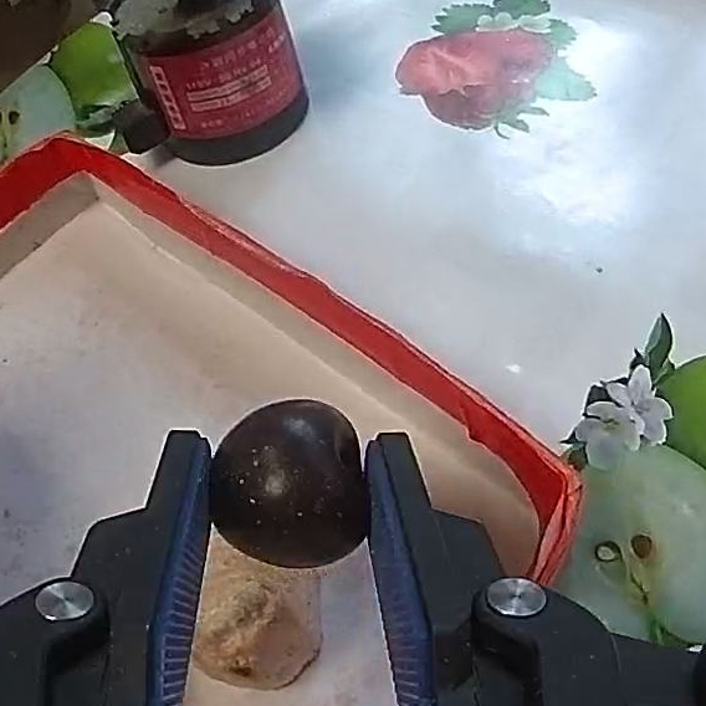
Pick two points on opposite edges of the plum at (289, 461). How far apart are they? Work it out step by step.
Actual span ≈ 2.7 cm
Endpoints: (289, 400), (289, 567)
Apparent span = 567 − 400 = 167 px
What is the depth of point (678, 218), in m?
0.201
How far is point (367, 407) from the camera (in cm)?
18.5
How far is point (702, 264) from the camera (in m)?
0.189
